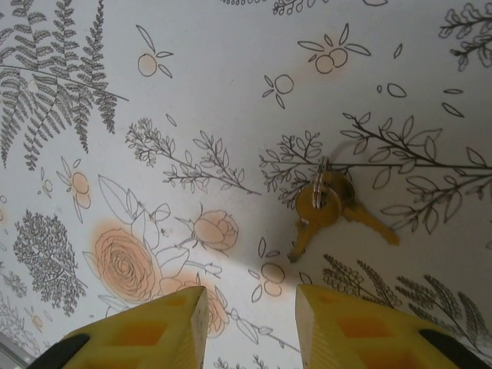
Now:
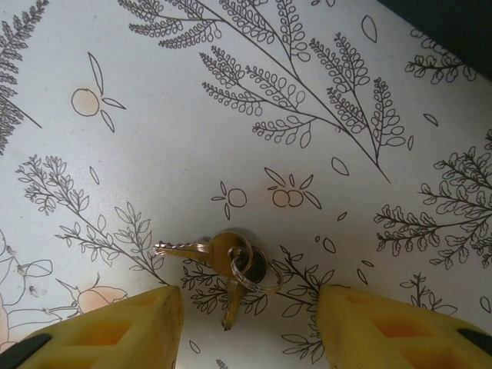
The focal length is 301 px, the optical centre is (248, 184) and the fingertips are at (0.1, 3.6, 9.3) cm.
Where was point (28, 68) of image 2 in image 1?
[108, 60]
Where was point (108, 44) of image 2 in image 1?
[145, 10]
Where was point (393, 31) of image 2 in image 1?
out of view
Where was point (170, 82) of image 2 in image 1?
[195, 12]
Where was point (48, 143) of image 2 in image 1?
[135, 110]
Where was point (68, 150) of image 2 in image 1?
[149, 108]
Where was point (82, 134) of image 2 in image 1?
[153, 91]
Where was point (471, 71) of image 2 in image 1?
out of view
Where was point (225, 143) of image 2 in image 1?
[255, 38]
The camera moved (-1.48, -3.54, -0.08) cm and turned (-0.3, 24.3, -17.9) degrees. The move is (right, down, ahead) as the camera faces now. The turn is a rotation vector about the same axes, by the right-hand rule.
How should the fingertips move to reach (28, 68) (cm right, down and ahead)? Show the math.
Match in image 1: (108, 60)
Lens distortion: small
Corrected for the turn = (108, 60) rotated by (0.3, -24.3, 17.9) degrees = (-27, -58)
Parallax in y = -58 - 68 = -126 px
Pixels from centre = -58 - 184 = -242 px
Depth = (focal length * move down - pixels from centre * move ahead) / parallax = (301 * (-3.54) - (-242) * (-0.08)) / (-126) = (-1065.54 - 19.36) / (-126) = -1084.9 / (-126) = 8.6 cm
Right of the camera = (x - centre x) * depth / focal length = (28 - 248) * 8.6 / 301 = -6.3 cm
Down from the camera = (y - centre y) * depth / focal length = (68 - 184) * 8.6 / 301 = -3.3 cm
Offset = (right, down, depth) - fingertips = (-6.3, -3.3, 8.6) - (0.1, 3.6, 9.3) = (-6.4, -6.9, -0.7) cm
Between the fingers? no
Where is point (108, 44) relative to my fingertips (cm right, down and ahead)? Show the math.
Match in image 1: (145, 10)
Lens distortion: small
Corrected for the turn = (145, 10) rotated by (0.3, -24.3, 17.9) degrees = (52, -85)
Parallax in y = -85 - 44 = -129 px
Pixels from centre = -85 - 184 = -269 px
Depth = (focal length * move down - pixels from centre * move ahead) / parallax = (301 * (-3.54) - (-269) * (-0.08)) / (-129) = (-1065.54 - 21.52) / (-129) = -1087.06 / (-129) = 8.4 cm
Right of the camera = (x - centre x) * depth / focal length = (108 - 248) * 8.4 / 301 = -3.9 cm
Down from the camera = (y - centre y) * depth / focal length = (44 - 184) * 8.4 / 301 = -3.9 cm
Offset = (right, down, depth) - fingertips = (-3.9, -3.9, 8.4) - (0.1, 3.6, 9.3) = (-4.0, -7.5, -0.9) cm
Between the fingers? no
